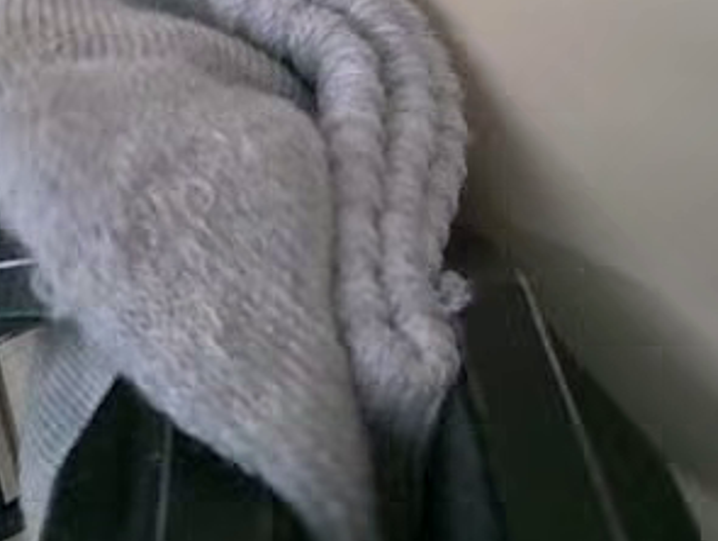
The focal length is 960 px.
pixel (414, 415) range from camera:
67 mm.
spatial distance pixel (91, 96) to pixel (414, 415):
32 mm.
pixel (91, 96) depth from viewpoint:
68 mm.
